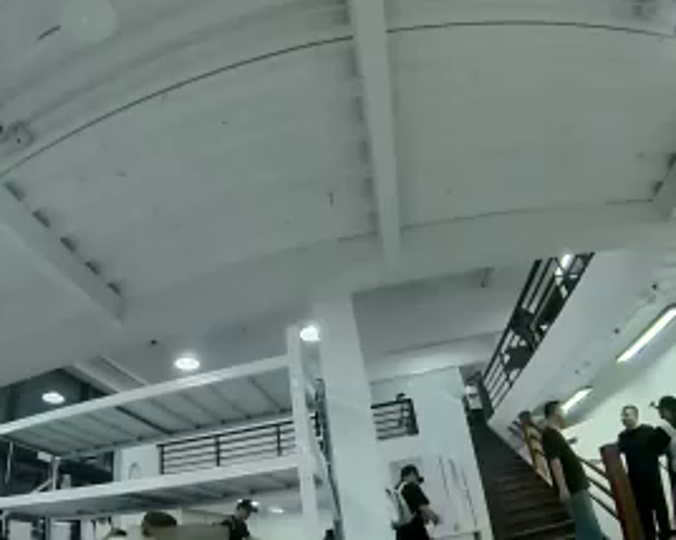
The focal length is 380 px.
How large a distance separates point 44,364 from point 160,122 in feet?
7.30

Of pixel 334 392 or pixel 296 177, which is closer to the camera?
pixel 334 392

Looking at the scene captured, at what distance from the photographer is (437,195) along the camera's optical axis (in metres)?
2.32

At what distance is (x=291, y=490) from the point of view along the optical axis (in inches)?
67.83

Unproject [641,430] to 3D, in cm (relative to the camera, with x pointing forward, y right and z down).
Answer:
(285.3, 295.9, 131.9)

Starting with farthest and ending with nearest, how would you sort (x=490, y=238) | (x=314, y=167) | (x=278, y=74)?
(x=490, y=238) → (x=314, y=167) → (x=278, y=74)

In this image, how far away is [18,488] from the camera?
150.71 inches

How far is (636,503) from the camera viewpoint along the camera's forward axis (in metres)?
2.57

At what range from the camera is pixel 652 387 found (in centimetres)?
346.4

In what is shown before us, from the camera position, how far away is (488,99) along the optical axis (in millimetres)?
1892

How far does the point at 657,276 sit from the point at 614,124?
6.609ft

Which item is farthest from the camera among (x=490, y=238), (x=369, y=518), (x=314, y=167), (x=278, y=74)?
(x=490, y=238)

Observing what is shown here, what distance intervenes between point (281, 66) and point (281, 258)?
117.8cm

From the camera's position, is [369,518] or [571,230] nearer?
[369,518]

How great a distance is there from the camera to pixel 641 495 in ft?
8.45

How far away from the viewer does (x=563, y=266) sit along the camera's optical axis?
12.953 ft

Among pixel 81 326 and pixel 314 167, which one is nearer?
pixel 314 167

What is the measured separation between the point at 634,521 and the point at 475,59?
386.8 cm

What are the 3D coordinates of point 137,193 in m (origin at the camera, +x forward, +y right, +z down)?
(2.010, -1.057, -0.457)

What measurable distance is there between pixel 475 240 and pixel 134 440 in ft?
7.96

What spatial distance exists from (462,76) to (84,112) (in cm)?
169.3

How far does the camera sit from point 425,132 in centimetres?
200.9

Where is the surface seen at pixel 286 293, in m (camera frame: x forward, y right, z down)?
(2.418, -0.323, 0.143)
